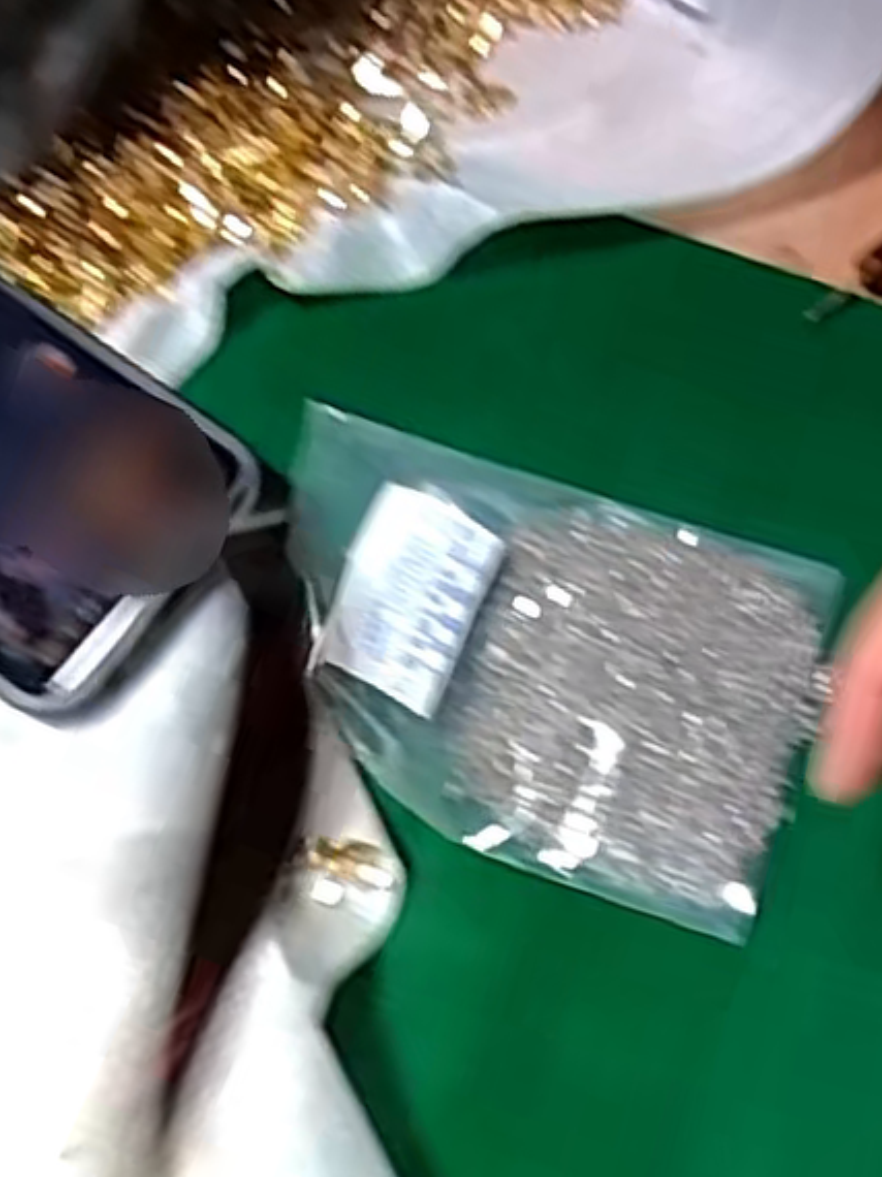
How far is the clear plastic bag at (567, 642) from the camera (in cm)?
31.2
